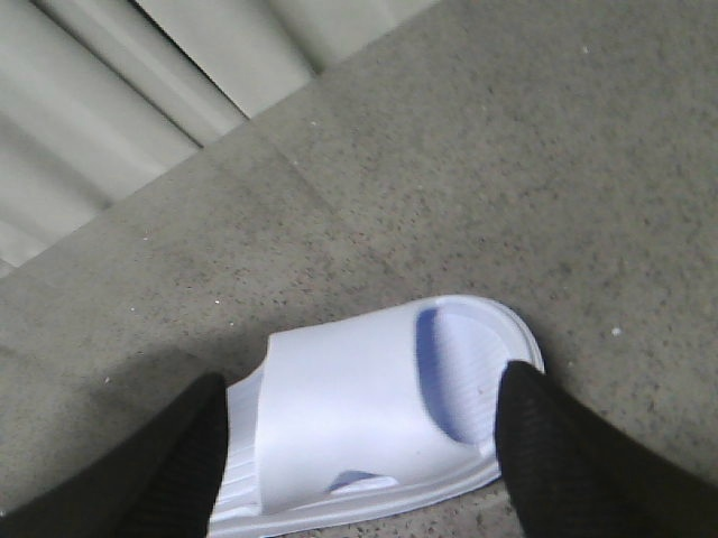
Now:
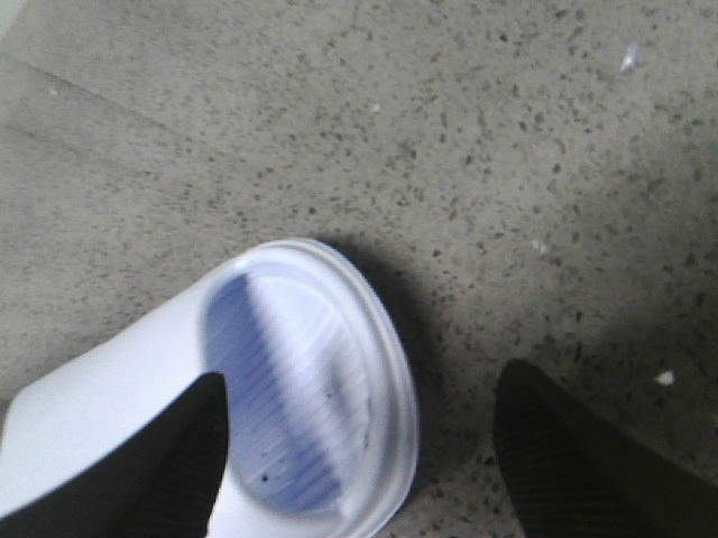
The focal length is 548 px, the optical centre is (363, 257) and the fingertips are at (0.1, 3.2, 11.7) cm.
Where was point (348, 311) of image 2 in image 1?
[512, 344]
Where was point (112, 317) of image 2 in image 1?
[306, 319]
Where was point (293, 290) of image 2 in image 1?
[471, 326]
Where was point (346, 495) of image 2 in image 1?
[484, 444]
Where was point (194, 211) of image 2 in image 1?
[392, 266]
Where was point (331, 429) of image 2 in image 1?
[479, 411]
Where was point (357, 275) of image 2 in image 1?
[523, 325]
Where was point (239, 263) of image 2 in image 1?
[438, 300]
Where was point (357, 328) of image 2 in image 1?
[516, 355]
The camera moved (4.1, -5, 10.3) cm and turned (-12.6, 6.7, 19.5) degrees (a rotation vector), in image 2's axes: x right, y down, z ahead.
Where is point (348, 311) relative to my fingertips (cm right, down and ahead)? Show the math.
Same point in image 1: (512, 344)
Lens distortion: small
With the camera's turn undone = (512, 344) rotated by (12.6, -6.7, -19.5) degrees = (445, 182)
Disparity in y = 182 - 311 = -129 px
Pixels from centre = 182 - 257 = -75 px
Depth = (focal length × move down - pixels from centre × move ahead) / disparity = (548 × (-5) - (-75) × 10.3) / (-129) = (-2740 - (-772.5)) / (-129) = -1967.5 / (-129) = 15.3 cm
Right of the camera = (x - centre x) × depth / focal length = (348 - 363) × 15.3 / 548 = -0.4 cm
Down from the camera = (y - centre y) × depth / focal length = (311 - 257) × 15.3 / 548 = 1.5 cm
Offset = (right, down, depth) - fingertips = (-0.4, 1.5, 15.3) - (0.1, 3.2, 11.7) = (-0.5, -1.7, 3.6) cm
Between the fingers? no
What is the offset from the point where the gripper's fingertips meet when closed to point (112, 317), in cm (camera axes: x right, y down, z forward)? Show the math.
Same point in image 1: (306, 319)
Lens distortion: small
With the camera's turn undone = (306, 319) rotated by (12.6, -6.7, -19.5) degrees = (245, 227)
Disparity in x = 245 - 112 = 133 px
Pixels from centre = 245 - 363 = -118 px
Depth = (focal length × move right - pixels from centre × move ahead) / disparity = (548 × 4.1 - (-118) × 10.3) / 133 = (2246.8 - (-1215.4)) / 133 = 3462.2 / 133 = 26.0 cm
Right of the camera ≈ -11.8 cm
Down from the camera ≈ 2.9 cm
Offset = (right, down, depth) - fingertips = (-11.8, 2.9, 26.0) - (0.1, 3.2, 11.7) = (-11.9, -0.3, 14.3) cm
Between the fingers? no
